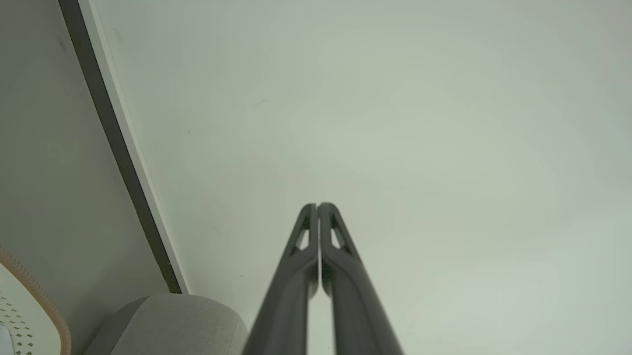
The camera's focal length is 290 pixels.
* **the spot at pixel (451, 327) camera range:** 38 inches
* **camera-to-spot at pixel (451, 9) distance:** 21 inches
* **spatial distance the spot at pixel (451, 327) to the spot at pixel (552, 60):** 34 inches
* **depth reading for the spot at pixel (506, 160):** 26 inches
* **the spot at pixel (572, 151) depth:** 26 inches
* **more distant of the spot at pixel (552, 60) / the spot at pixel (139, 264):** The spot at pixel (139, 264)
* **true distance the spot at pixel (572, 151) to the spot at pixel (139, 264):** 45 inches
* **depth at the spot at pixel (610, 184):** 27 inches
